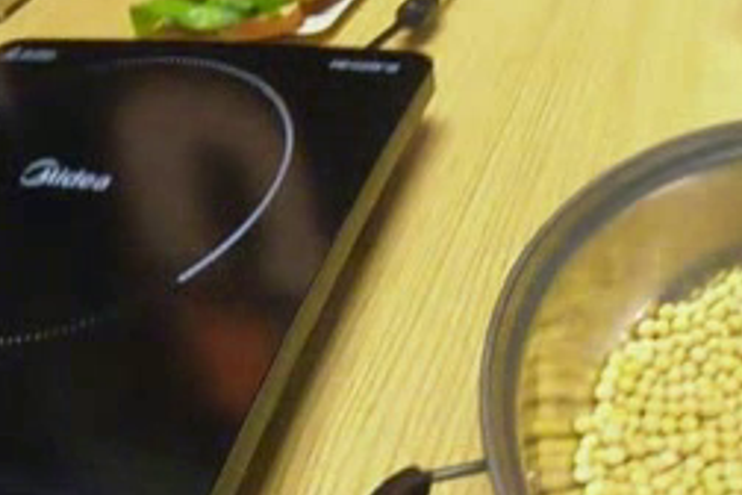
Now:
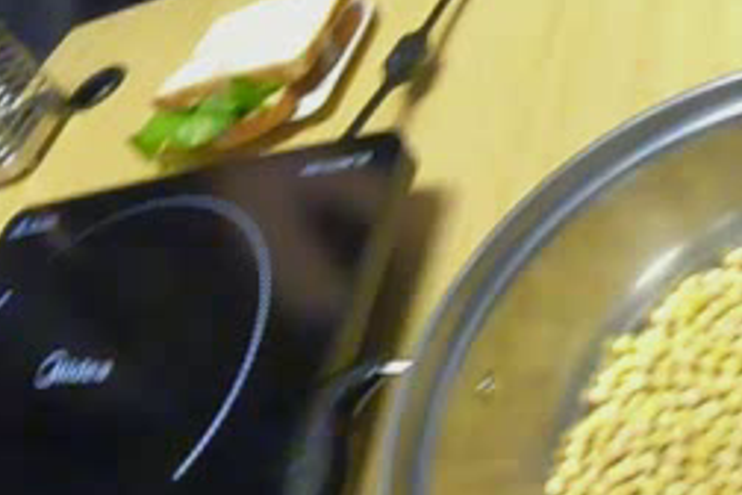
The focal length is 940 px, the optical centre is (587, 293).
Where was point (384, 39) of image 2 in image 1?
out of view
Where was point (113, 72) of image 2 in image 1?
out of view
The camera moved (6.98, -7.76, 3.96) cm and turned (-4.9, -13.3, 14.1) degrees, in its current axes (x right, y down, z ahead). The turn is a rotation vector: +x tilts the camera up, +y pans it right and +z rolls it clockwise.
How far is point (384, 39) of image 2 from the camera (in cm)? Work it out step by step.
In image 1: out of view, so can't triangulate
Estimated depth ≈ 55.3 cm
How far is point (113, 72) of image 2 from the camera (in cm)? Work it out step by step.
In image 1: out of view, so can't triangulate
Estimated depth ≈ 66.4 cm
